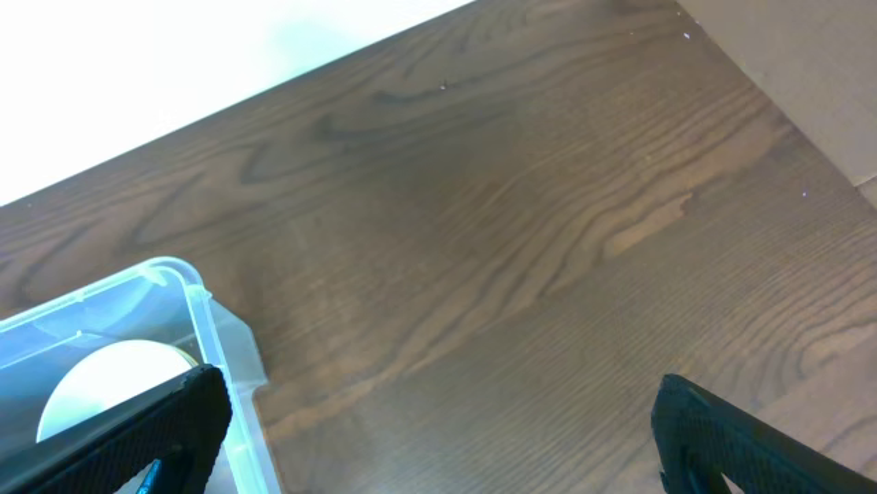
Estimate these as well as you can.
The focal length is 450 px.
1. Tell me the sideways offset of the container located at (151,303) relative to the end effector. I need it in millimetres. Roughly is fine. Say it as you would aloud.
left by two hundred nine millimetres
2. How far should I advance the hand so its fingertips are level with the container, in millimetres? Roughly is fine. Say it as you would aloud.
two hundred three millimetres
